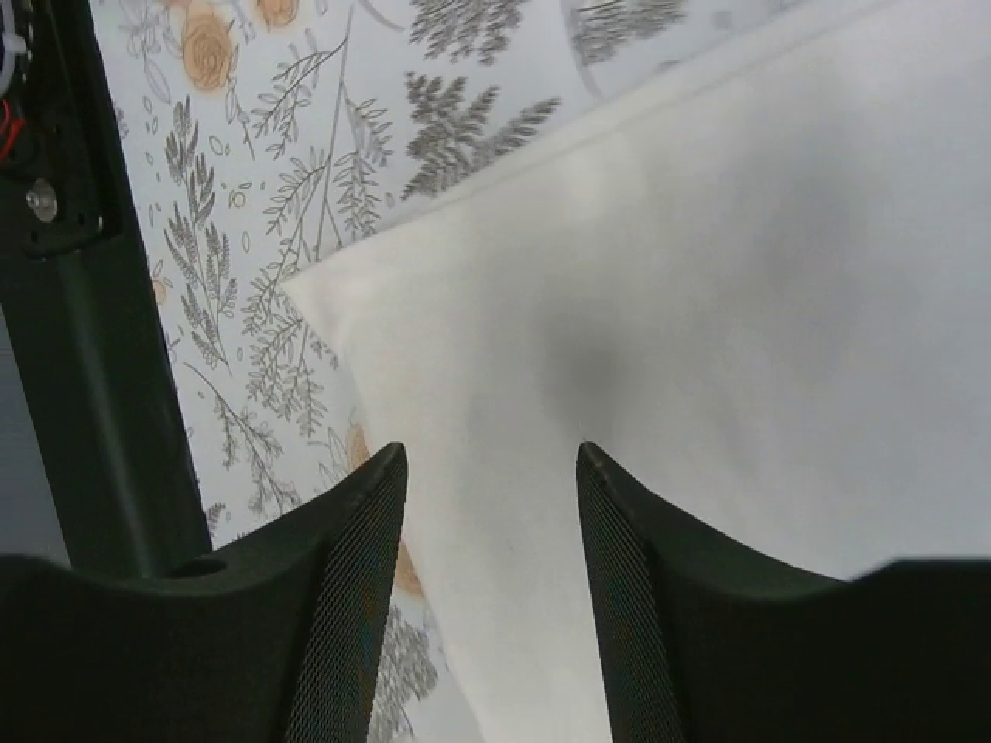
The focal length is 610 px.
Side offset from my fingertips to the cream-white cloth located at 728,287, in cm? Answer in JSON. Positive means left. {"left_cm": -6.7}
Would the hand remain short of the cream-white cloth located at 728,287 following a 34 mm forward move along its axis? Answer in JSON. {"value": true}
